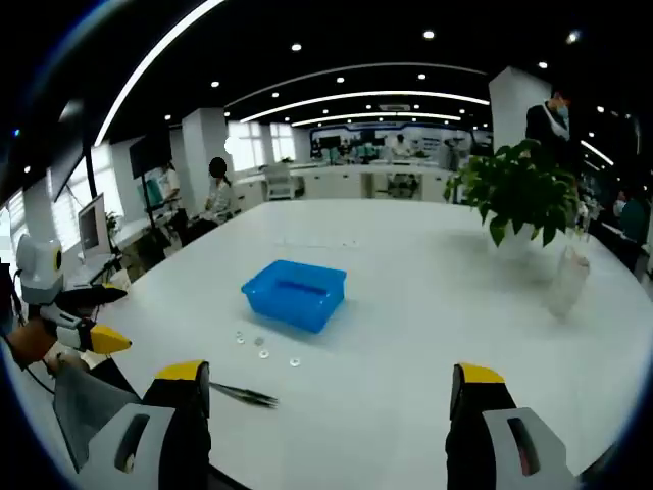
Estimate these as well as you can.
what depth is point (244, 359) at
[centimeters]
~29.3 centimeters
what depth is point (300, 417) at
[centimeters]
~21.2 centimeters
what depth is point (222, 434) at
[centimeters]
~18.1 centimeters
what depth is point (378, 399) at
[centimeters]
~22.4 centimeters
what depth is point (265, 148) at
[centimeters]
~536.8 centimeters
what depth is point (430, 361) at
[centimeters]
~25.9 centimeters
